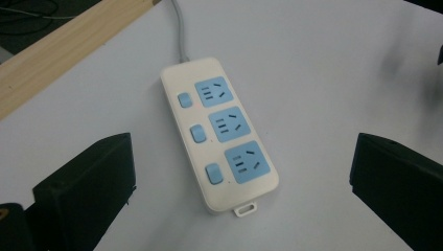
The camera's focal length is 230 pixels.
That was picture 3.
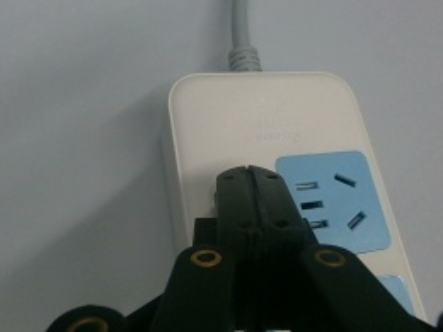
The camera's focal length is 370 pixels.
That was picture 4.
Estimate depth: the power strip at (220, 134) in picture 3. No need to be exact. Around 221 mm.
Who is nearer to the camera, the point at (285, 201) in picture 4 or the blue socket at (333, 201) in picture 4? The nearer one is the point at (285, 201) in picture 4.
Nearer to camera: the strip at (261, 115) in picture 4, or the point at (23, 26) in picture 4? The strip at (261, 115) in picture 4 is closer.
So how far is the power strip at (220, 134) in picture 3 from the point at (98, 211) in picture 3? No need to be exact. Somewhere around 159 mm.
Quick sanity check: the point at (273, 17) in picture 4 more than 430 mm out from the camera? no
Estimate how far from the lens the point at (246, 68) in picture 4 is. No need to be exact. 142 mm, roughly.
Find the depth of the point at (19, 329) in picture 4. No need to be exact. Roughly 111 mm from the viewpoint.
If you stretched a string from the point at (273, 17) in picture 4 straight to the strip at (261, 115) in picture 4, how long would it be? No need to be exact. Estimated: 79 mm.
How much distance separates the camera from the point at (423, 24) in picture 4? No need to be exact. Depth: 205 mm.
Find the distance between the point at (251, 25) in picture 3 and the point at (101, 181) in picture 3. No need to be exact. Looks like 332 mm.
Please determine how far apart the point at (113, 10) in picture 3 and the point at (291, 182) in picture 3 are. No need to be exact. About 370 mm.
